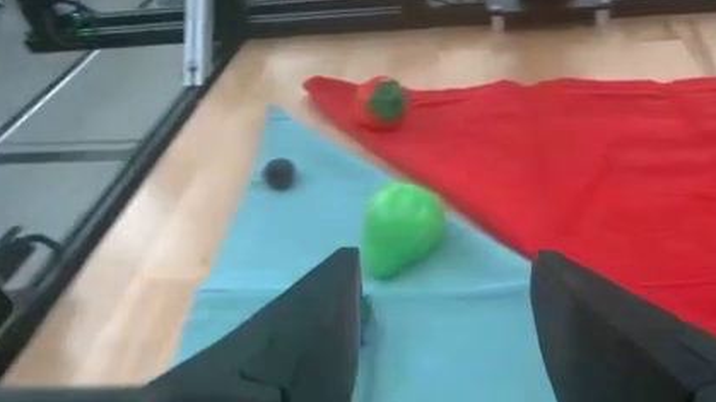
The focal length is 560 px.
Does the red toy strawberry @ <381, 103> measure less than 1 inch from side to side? no
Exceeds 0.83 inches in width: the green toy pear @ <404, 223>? yes
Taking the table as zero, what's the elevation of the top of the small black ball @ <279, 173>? 0.7 inches
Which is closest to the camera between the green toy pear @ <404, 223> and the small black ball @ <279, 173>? the green toy pear
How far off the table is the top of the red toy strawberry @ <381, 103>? 1.7 inches
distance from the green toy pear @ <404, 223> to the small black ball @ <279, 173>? 5.3 inches
